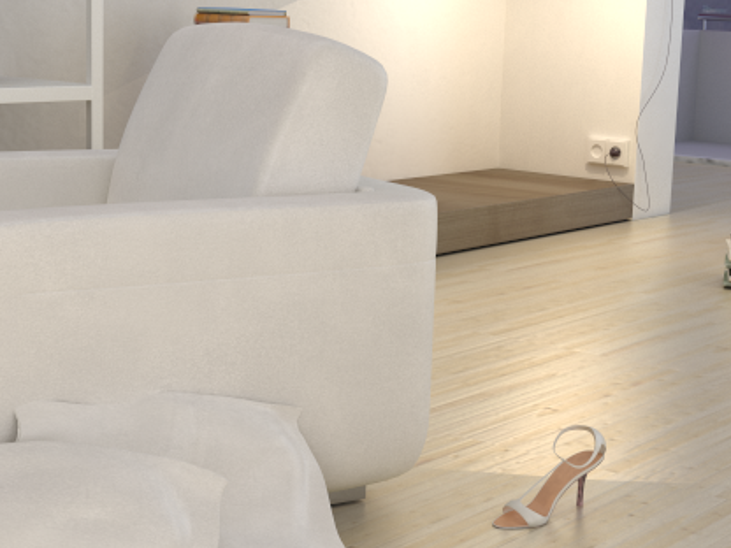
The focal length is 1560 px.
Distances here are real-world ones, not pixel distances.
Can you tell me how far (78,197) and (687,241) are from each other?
11.6 feet

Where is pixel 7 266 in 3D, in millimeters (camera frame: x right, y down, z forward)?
(-526, -11, 2322)

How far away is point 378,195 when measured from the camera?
2.71m

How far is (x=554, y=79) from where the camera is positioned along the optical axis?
689 cm

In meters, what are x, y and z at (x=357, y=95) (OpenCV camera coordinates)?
(-0.01, -0.31, 2.75)

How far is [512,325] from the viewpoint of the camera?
176 inches

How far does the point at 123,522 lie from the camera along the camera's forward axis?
2220mm

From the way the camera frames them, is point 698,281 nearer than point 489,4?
Yes

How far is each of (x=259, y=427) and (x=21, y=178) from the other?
898 millimetres

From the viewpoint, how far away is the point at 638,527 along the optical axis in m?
2.78

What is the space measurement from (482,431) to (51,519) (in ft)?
4.49

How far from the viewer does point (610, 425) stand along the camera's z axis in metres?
3.45

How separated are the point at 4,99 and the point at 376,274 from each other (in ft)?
6.53

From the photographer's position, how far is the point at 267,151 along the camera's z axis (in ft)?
8.85

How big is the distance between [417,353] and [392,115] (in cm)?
378

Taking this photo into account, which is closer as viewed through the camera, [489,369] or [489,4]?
[489,369]

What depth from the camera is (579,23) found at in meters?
6.78

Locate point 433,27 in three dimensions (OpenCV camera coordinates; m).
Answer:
(0.29, -1.04, 6.60)

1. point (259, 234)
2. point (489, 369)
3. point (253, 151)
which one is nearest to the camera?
point (259, 234)

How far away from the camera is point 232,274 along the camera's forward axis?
252 centimetres

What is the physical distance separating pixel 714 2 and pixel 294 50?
35.2 ft

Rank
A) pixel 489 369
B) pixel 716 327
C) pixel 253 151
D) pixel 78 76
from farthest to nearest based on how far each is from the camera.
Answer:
pixel 78 76
pixel 716 327
pixel 489 369
pixel 253 151

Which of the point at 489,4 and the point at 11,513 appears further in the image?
the point at 489,4
